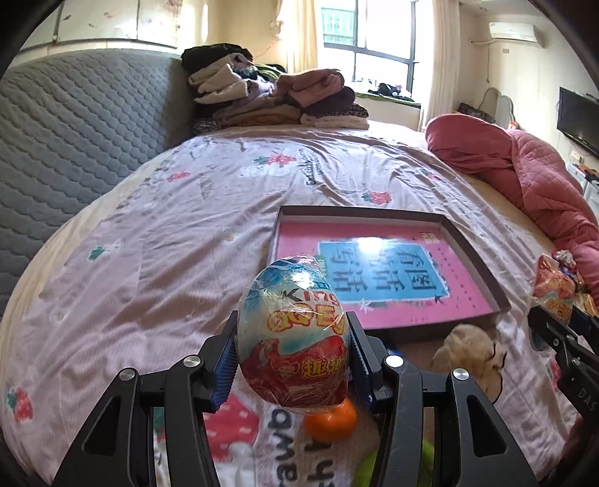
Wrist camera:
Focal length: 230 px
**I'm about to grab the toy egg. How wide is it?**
I'd estimate 1.8 in.

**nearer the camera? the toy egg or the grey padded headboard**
The toy egg, I think.

